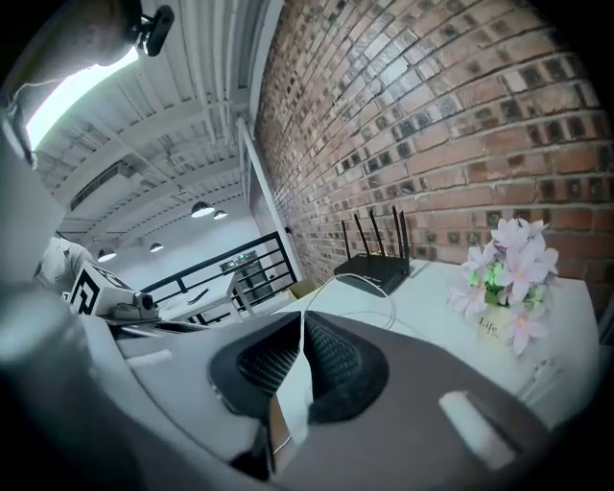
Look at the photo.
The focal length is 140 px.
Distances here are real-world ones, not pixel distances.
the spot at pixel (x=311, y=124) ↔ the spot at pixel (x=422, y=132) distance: 602 millimeters
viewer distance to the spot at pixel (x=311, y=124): 678 millimeters
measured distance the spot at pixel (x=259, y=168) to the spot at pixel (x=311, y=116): 1024 millimeters
